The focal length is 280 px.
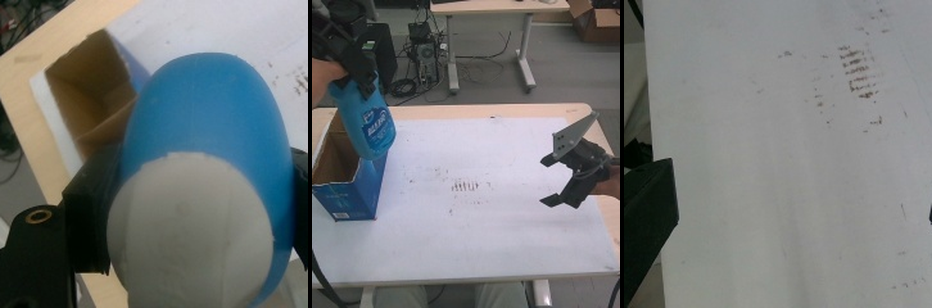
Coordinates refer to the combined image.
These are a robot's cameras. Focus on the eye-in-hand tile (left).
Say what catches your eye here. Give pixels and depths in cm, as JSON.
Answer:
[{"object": "open box", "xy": [89, 96], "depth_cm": 45.3}, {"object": "blue bottle", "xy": [212, 148], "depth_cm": 7.1}]

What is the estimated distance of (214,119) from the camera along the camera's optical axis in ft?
0.249

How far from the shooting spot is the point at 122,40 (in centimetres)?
50.1

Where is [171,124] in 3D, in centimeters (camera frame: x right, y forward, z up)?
(0.5, 7.8, 0.8)

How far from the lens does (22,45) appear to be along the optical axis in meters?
0.583

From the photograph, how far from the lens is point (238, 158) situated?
0.236 ft

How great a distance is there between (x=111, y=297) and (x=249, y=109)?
0.528 metres

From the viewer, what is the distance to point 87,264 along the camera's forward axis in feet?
0.259

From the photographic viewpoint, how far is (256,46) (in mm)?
434

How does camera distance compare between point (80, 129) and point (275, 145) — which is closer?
point (275, 145)

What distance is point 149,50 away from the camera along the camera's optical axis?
0.486 meters

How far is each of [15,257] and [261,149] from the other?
66 mm

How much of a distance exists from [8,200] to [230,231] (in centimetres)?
154.1

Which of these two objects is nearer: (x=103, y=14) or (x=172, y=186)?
(x=172, y=186)

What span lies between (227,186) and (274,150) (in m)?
0.027

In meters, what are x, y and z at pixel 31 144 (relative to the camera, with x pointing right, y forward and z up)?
(-0.249, 0.582, 0.020)

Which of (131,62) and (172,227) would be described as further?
(131,62)

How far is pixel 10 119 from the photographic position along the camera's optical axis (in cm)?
59.5
